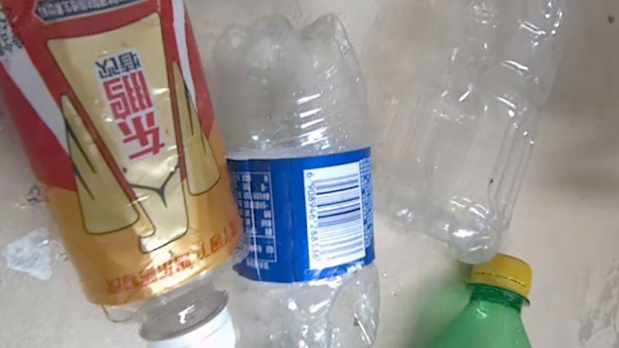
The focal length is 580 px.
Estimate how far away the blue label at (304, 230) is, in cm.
19.0
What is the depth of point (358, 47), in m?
0.275
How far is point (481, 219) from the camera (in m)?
0.238
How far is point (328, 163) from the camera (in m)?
0.202
